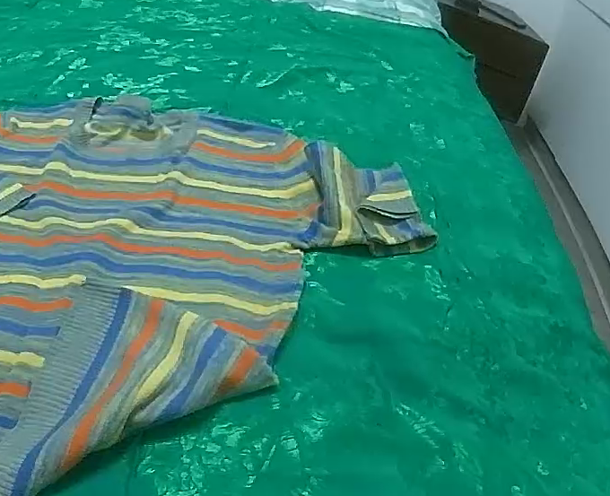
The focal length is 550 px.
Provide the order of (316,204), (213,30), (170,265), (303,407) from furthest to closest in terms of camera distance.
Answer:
1. (213,30)
2. (316,204)
3. (170,265)
4. (303,407)

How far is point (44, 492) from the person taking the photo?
30.2cm

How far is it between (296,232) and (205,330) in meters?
0.16

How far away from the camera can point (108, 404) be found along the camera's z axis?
0.35 metres

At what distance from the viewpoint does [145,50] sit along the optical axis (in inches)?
32.40

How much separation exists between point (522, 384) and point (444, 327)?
9.0 centimetres

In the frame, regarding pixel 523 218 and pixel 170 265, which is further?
pixel 523 218

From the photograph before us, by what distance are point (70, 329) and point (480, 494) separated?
0.34 m

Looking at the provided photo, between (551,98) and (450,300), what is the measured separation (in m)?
1.71

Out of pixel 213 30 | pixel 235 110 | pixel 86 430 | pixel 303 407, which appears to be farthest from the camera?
pixel 213 30

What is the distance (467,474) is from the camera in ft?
1.28

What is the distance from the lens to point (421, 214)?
2.017 ft

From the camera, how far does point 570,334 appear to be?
55.1 cm

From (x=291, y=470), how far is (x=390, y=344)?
5.93 inches

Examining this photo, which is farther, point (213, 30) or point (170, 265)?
point (213, 30)

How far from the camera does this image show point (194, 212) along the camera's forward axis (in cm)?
53.4

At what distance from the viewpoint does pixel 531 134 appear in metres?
2.03

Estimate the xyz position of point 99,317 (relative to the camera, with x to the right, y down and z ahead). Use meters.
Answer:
(-0.162, 0.052, 0.413)

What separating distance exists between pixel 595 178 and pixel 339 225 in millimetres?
1360

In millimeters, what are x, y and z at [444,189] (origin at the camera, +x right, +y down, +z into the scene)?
(172, -76, 668)

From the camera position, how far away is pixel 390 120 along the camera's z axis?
2.547 feet

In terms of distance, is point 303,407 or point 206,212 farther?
point 206,212

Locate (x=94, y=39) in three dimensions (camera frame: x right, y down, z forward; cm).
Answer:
(-32.7, -36.5, 83.5)
